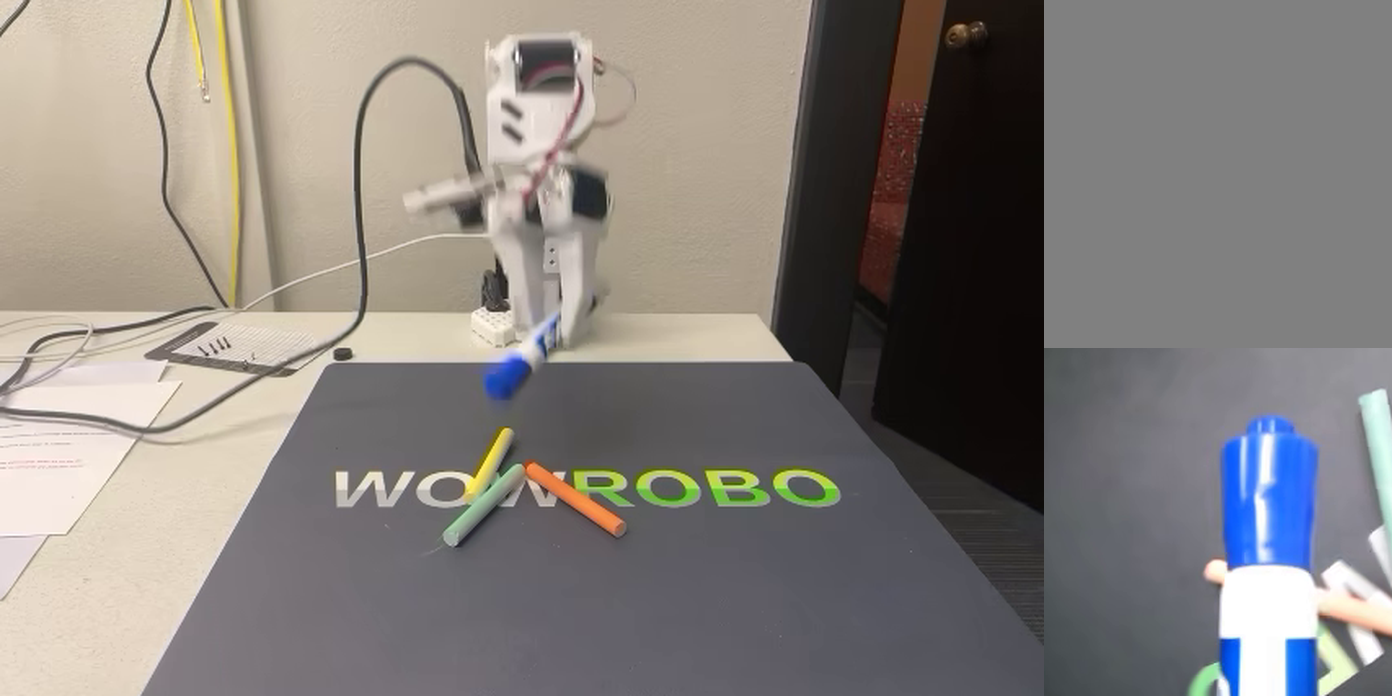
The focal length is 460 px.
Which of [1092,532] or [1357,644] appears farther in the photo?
[1092,532]

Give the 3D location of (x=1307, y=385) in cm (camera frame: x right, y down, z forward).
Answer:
(3.4, -5.3, 17.8)

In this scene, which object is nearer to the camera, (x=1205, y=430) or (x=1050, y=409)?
(x=1205, y=430)

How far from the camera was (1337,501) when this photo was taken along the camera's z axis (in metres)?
0.173

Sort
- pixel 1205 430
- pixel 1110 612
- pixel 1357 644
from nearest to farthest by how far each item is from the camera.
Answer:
1. pixel 1357 644
2. pixel 1205 430
3. pixel 1110 612

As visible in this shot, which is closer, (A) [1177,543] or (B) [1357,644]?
(B) [1357,644]

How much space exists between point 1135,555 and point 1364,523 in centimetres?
10.5

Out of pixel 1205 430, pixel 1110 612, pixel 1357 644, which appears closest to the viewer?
pixel 1357 644

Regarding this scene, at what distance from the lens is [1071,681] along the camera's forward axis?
0.236 m

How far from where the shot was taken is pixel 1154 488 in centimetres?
21.1

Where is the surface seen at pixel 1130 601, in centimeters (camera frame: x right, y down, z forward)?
(-4.0, 3.7, 21.8)

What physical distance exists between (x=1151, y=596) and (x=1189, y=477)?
0.057m

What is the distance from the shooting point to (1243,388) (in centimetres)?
19.0

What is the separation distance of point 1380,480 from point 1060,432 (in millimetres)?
154

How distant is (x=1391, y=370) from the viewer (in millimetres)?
163

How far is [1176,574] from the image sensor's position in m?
0.206

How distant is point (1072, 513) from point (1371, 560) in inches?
5.65

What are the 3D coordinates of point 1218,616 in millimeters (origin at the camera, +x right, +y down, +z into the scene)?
(0, 41, 197)

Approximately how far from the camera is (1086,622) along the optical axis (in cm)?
23.0

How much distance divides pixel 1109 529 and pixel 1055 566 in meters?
0.038

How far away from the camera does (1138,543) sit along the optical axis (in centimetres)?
21.5

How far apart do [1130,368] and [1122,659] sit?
132mm

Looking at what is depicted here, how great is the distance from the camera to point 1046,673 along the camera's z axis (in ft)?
0.798
